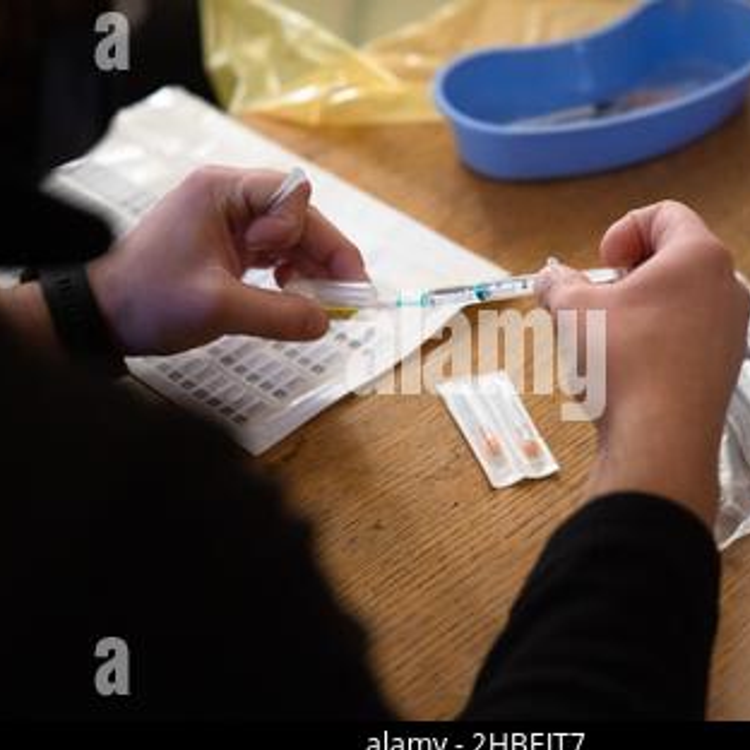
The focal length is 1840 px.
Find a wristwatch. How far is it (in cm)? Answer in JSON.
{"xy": [78, 313], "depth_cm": 91.7}
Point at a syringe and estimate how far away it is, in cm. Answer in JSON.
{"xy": [431, 296], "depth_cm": 97.5}
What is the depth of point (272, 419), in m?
0.93
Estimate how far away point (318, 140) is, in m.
1.15
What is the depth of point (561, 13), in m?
1.26
